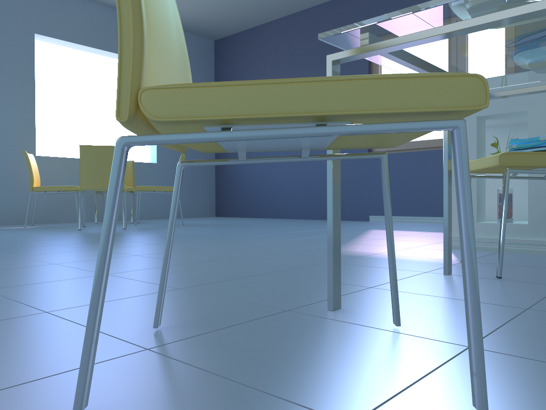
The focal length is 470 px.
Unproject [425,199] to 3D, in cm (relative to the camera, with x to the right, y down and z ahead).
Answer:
(150, -5, 466)

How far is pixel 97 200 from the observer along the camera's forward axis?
494cm

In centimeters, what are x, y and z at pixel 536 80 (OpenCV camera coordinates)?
(75, -36, 135)

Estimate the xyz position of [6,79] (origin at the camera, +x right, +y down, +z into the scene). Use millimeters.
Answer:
(-2655, -1244, 4704)

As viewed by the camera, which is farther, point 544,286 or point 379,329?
point 544,286

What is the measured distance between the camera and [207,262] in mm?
1835

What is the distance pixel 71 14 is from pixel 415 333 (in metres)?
5.50

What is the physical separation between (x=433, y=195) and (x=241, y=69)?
3.17 meters

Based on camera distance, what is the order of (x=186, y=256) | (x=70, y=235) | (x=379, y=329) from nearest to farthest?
(x=379, y=329) → (x=186, y=256) → (x=70, y=235)

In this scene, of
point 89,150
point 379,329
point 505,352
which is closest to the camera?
point 505,352

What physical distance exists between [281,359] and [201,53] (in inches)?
250

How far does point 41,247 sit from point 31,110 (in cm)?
302

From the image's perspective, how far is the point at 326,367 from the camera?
2.24ft

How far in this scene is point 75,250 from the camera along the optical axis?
7.53 feet

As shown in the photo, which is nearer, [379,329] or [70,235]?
[379,329]

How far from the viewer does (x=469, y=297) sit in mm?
524

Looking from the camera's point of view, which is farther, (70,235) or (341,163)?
(341,163)

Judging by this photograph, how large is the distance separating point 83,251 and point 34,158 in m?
2.81

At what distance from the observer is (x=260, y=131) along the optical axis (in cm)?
52

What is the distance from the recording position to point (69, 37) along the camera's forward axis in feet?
17.0

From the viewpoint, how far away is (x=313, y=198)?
18.3 ft

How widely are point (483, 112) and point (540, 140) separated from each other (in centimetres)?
72

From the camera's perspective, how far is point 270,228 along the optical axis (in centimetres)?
400
